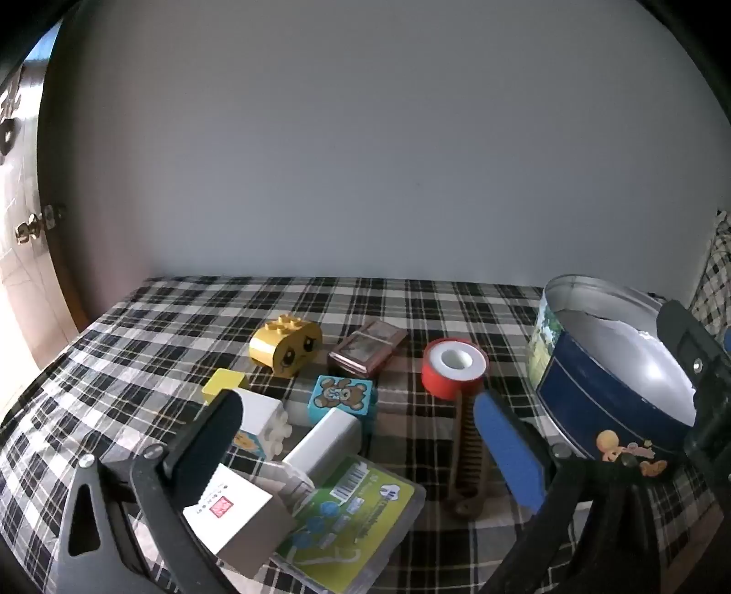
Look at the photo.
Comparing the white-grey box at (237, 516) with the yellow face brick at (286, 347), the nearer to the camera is the white-grey box.
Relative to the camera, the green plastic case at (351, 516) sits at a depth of 0.110 m.
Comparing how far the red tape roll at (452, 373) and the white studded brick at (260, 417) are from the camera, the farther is the red tape roll.
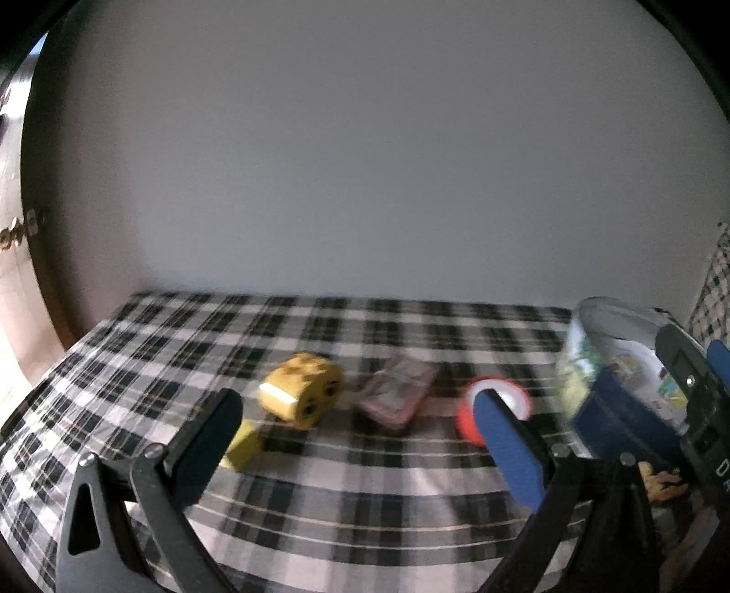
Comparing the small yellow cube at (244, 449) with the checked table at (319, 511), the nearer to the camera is the checked table.
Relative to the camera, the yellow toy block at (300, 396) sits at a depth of 0.175 m.
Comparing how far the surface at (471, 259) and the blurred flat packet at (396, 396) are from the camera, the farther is the surface at (471, 259).
